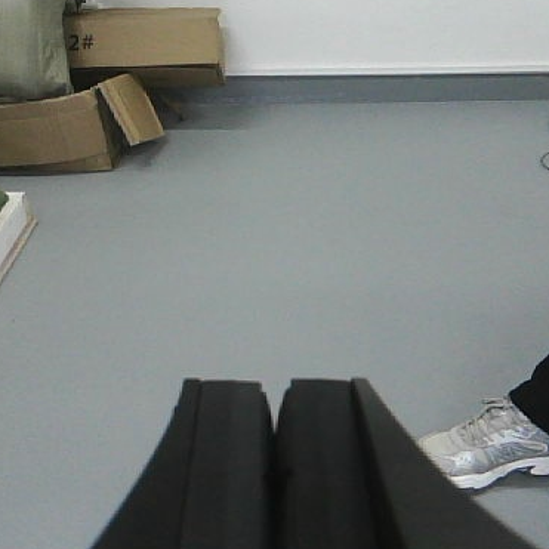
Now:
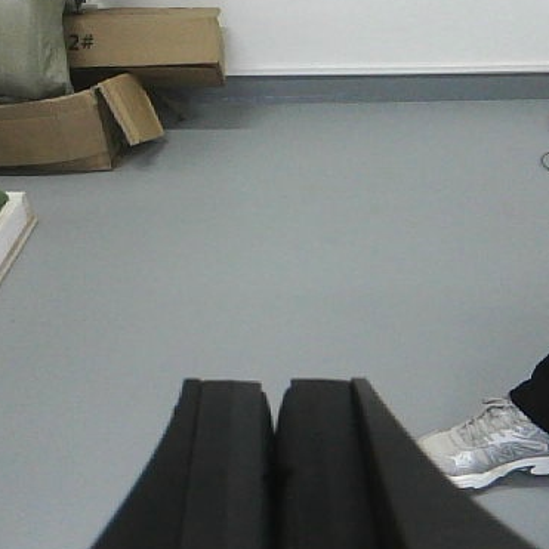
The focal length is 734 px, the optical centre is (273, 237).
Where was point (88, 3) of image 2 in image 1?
[88, 3]
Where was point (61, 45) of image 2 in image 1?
[61, 45]
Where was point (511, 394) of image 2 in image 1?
[511, 394]
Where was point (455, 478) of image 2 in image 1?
[454, 478]
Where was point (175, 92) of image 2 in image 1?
[175, 92]
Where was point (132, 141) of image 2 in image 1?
[132, 141]
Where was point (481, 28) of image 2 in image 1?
[481, 29]
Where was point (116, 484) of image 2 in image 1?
[115, 484]
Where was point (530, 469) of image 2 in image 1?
[530, 470]
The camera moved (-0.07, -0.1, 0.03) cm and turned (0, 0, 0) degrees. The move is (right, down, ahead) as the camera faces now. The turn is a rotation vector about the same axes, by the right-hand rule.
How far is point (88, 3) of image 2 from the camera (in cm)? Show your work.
In image 1: (88, 3)
Lens distortion: small
Without the rotation = (88, 3) rotated by (0, 0, 0) degrees = (88, 3)
Parallax in x = 88 - 88 = 0 px, too small to triangulate
Depth ≈ 250.4 cm
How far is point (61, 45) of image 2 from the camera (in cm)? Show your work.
In image 1: (61, 45)
Lens distortion: small
Without the rotation = (61, 45) rotated by (0, 0, 0) degrees = (61, 45)
Parallax in x = 61 - 61 = 0 px, too small to triangulate
Depth ≈ 213.8 cm
